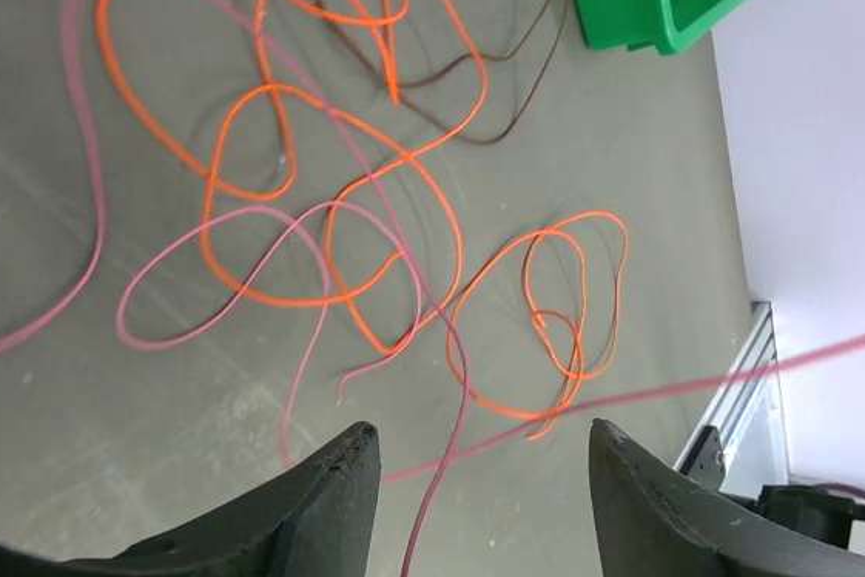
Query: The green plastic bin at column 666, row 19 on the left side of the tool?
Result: No
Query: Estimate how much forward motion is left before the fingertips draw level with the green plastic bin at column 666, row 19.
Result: 11.6 inches
